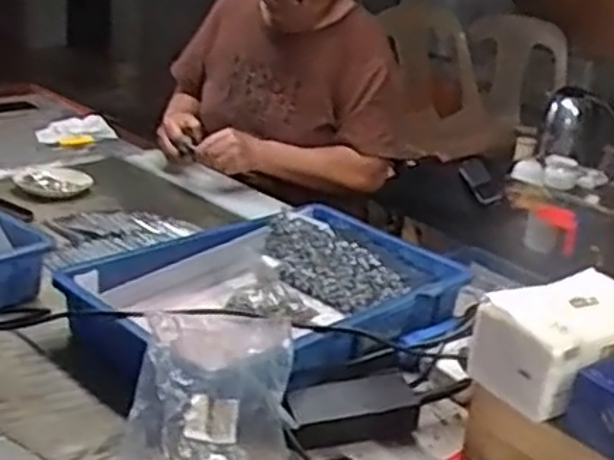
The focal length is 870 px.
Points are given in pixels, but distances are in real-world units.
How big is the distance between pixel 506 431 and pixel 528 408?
68 millimetres

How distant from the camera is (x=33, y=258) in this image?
38.27 inches

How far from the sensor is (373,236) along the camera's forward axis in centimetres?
113.1

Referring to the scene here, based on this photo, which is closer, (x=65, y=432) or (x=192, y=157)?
(x=65, y=432)

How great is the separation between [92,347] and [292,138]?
0.601m

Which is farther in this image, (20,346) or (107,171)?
(107,171)

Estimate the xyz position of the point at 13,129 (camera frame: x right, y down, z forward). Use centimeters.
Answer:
(-52.0, -17.9, 155.9)

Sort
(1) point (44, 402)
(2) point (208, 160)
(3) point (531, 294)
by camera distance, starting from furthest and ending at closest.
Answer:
1. (2) point (208, 160)
2. (1) point (44, 402)
3. (3) point (531, 294)

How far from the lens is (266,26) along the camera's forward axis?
139.0 cm

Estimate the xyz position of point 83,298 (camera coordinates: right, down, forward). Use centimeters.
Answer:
(-23.8, 7.3, 93.8)

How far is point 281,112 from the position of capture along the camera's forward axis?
145.0 centimetres

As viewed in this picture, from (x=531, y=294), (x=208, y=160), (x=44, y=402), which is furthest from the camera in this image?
(x=208, y=160)

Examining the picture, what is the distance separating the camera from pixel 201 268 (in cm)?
105.4

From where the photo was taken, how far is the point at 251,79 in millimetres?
1449

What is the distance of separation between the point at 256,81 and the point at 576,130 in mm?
923

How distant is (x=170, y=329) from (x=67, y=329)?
0.193 meters

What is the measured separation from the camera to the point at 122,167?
1.457m

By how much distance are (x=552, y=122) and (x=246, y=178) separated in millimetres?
942

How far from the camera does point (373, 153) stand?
55.41 inches

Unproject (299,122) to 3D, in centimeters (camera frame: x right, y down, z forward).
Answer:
(-1.1, -17.7, 142.4)

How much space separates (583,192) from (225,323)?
126.4 cm

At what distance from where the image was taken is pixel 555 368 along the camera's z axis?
712 mm

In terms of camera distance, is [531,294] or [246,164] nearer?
[531,294]
